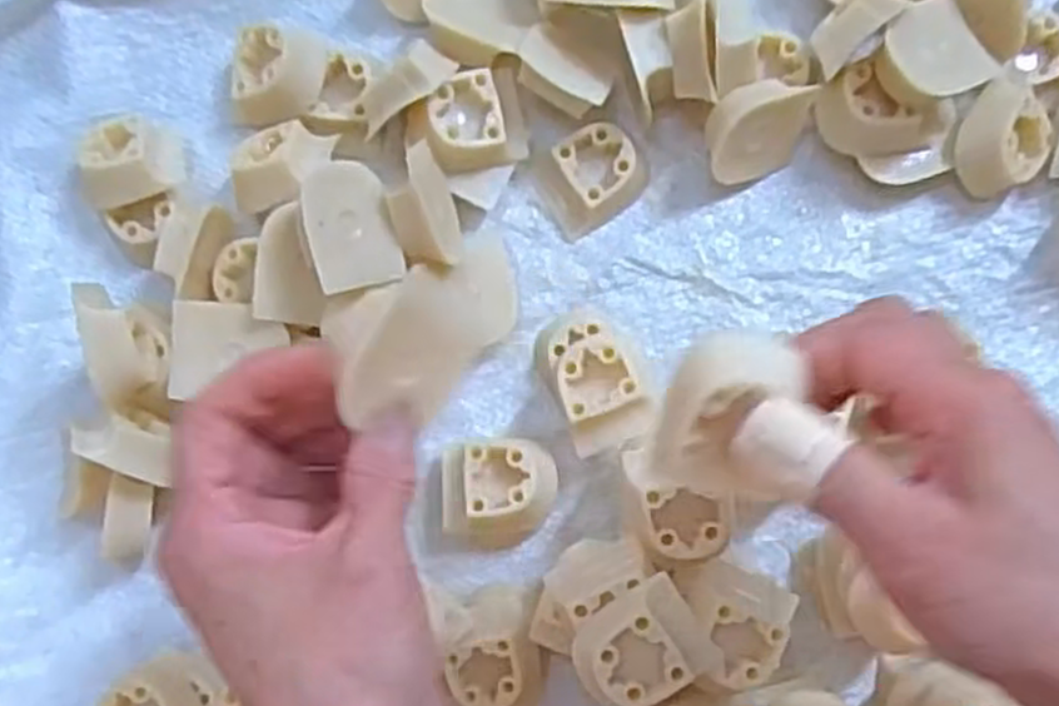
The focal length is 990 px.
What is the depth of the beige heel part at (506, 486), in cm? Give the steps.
Edges: (441, 493), (557, 493)
Physical size: about 4.8 cm
Apparent size = 557 - 441 = 116 px
Depth = focal length * physical size / apparent size = 990 * 4.8 / 116 = 41.0 cm
